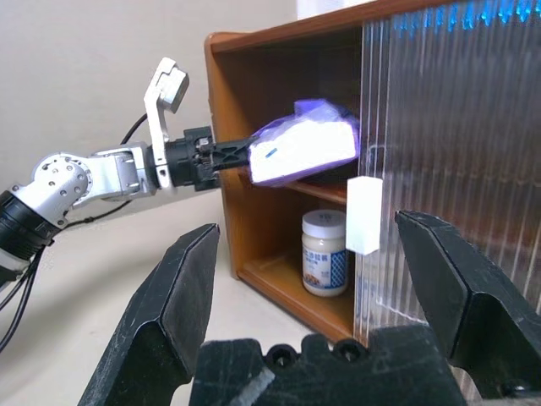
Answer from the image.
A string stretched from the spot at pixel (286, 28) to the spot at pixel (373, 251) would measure 19 centimetres.
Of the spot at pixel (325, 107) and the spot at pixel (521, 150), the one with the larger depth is the spot at pixel (325, 107).
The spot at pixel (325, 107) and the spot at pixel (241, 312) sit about 24 centimetres from each other.
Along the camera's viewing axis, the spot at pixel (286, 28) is 26 centimetres out.
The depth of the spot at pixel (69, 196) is 29 centimetres.
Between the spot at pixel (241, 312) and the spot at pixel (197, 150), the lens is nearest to the spot at pixel (197, 150).
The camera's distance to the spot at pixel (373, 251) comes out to 26 centimetres.
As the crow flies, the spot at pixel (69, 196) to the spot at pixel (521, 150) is 33 centimetres.
